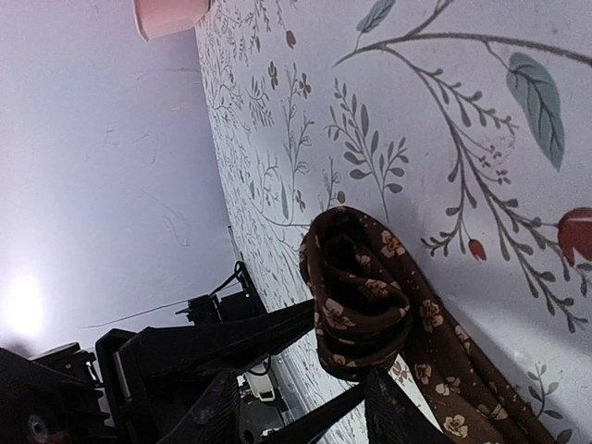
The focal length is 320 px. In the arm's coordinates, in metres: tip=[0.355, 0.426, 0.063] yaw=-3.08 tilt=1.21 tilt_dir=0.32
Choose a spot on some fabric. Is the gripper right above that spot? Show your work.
Fabric: pixel (379, 310)
Where the gripper would land: (341, 365)
Error right in the picture ≈ -0.007 m (as if seen from straight overhead; perspective puts the point's pixel right of the landing spot)
Error up in the picture ≈ 0.013 m
Picture right, in the arm's axes = (cos(yaw), sin(yaw)) = (cos(-3.08), sin(-3.08)) = (-0.998, -0.062)
Picture up, in the arm's axes = (-sin(yaw), cos(yaw)) = (0.062, -0.998)
Move = error right × picture right + error up × picture up = -0.007 × (-0.998, -0.062) + 0.013 × (0.062, -0.998) = (0.008, -0.013) m
Target = tip + move = (0.355, 0.426) + (0.008, -0.013) = (0.363, 0.413) m
Length of the move = √(0.008² + (-0.013)²) = 0.015 m
Lined up (within 0.02 m)? 0.015 < 0.02, so yes
